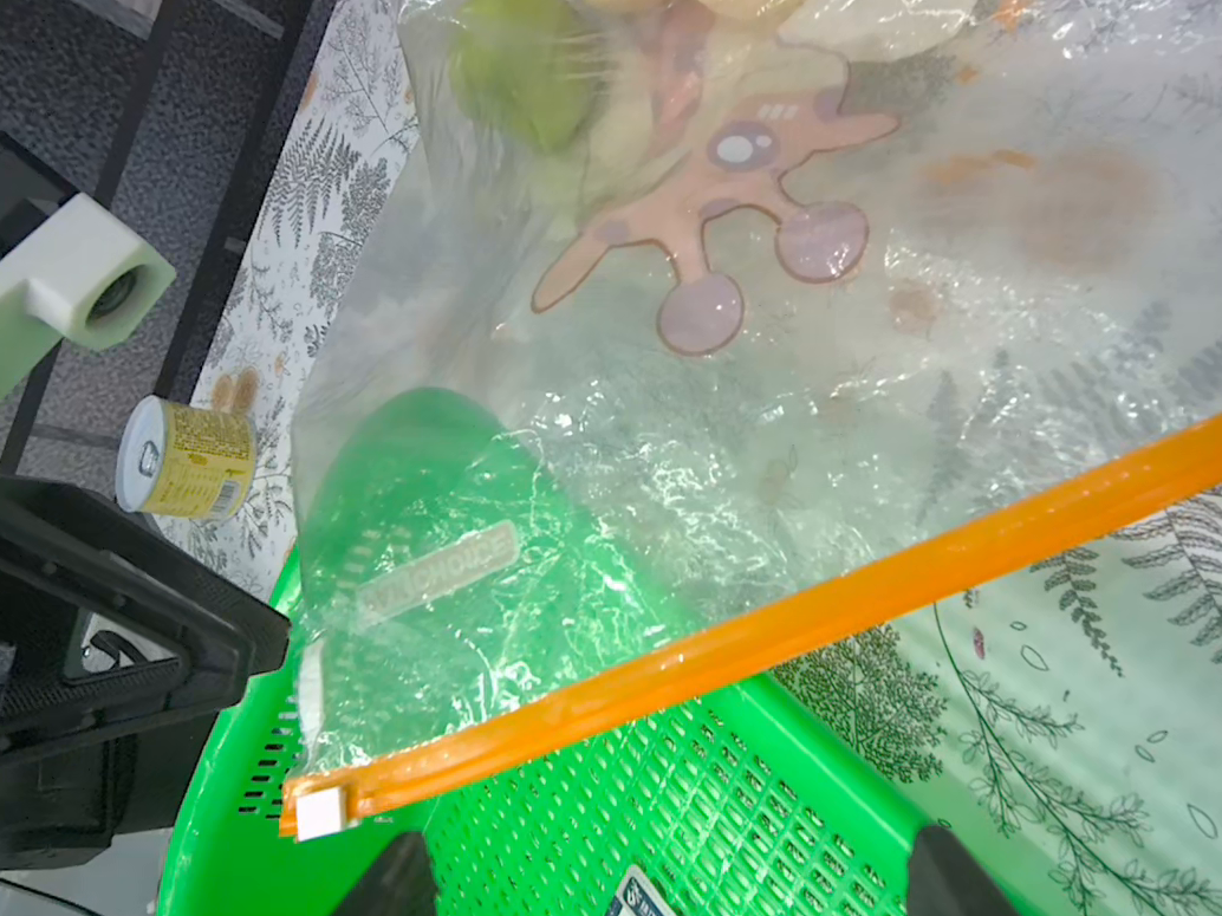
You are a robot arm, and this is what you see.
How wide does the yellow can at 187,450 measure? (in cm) About 9.1 centimetres across.
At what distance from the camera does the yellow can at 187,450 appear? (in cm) 52.3 centimetres or so.
